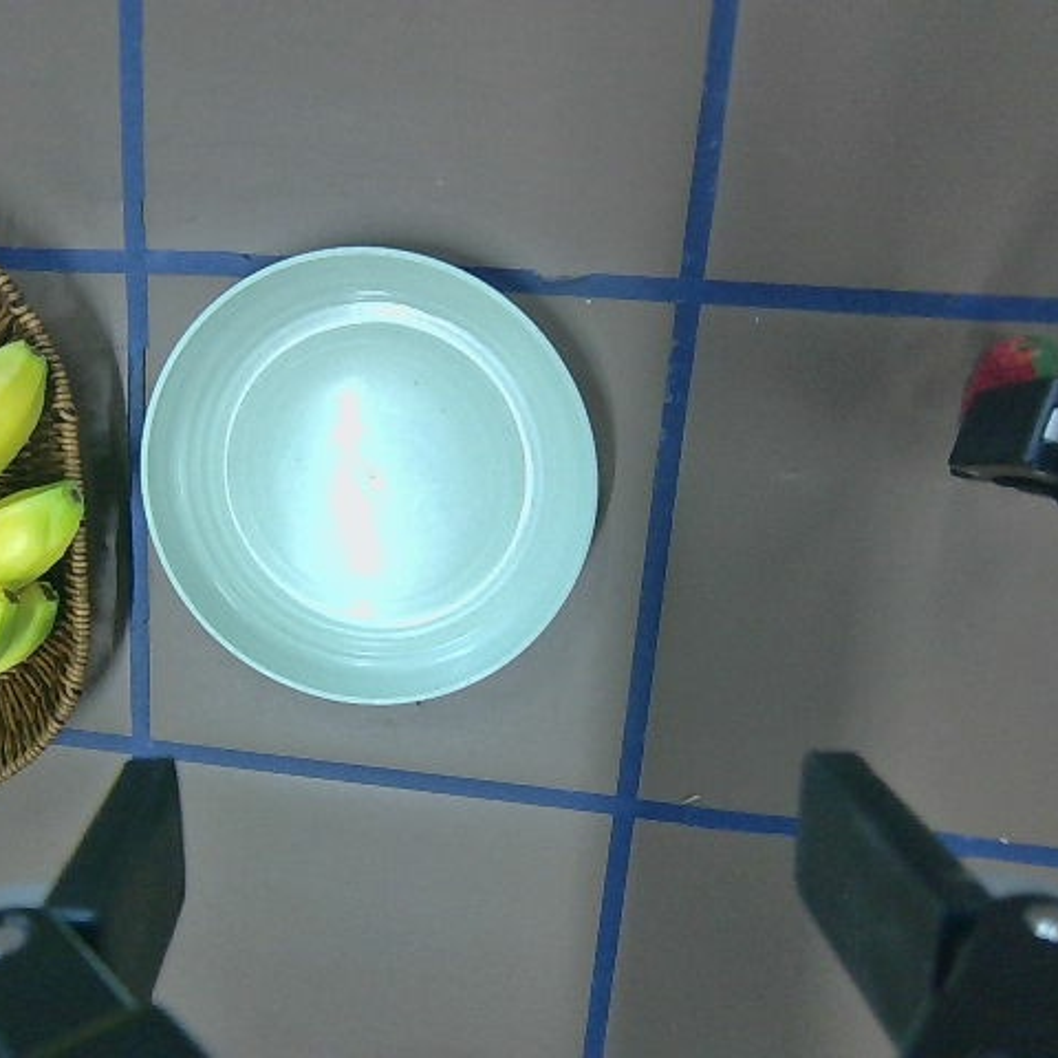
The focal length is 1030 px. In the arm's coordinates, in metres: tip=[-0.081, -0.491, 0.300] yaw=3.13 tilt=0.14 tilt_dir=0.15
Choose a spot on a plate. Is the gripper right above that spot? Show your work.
Plate: at (366, 470)
Spot straight below the gripper: (546, 464)
Offset right in the image ≈ -0.078 m
Offset up in the image ≈ -0.004 m
Image right, in the arm's axes = (cos(yaw), sin(yaw)) = (cos(3.13), sin(3.13)) = (-1.000, 0.012)
Image up, in the arm's axes = (-sin(yaw), cos(yaw)) = (-0.012, -1.000)
Move = offset right × image right + offset up × image up = -0.078 × (-1.000, 0.012) + (-0.004) × (-0.012, -1.000) = (0.078, 0.003) m
Goal = tip + move = (-0.081, -0.491) + (0.078, 0.003) = (-0.003, -0.488) m
Distance to move = √(0.078² + 0.003²) = 0.078 m
Lined up (within 0.02 m)? 0.078 ≥ 0.02, so no
